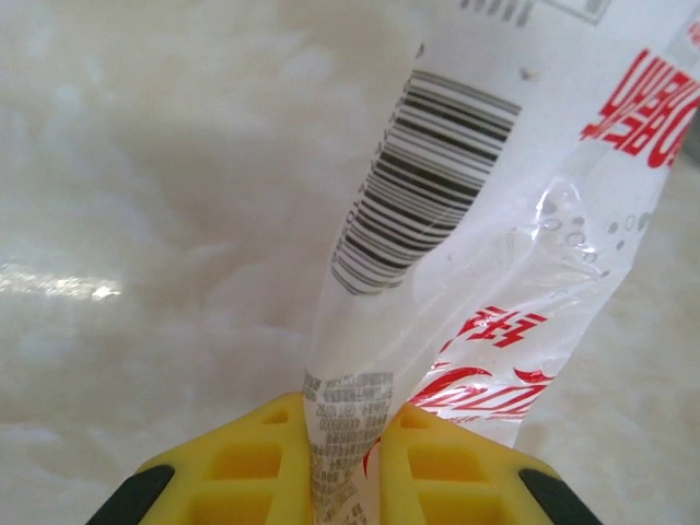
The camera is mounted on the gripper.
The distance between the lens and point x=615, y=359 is 0.26 m.
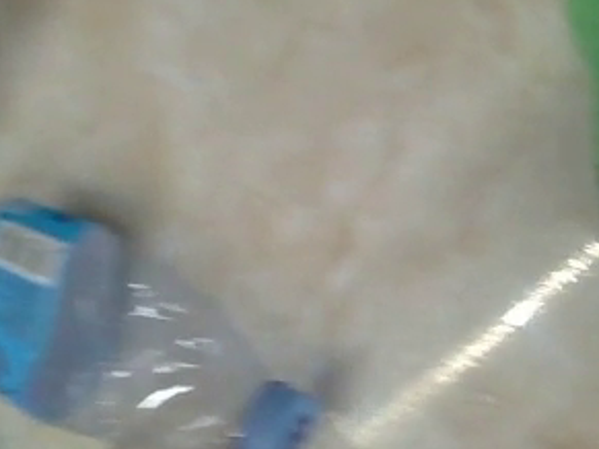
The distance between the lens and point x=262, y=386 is 0.31 m.
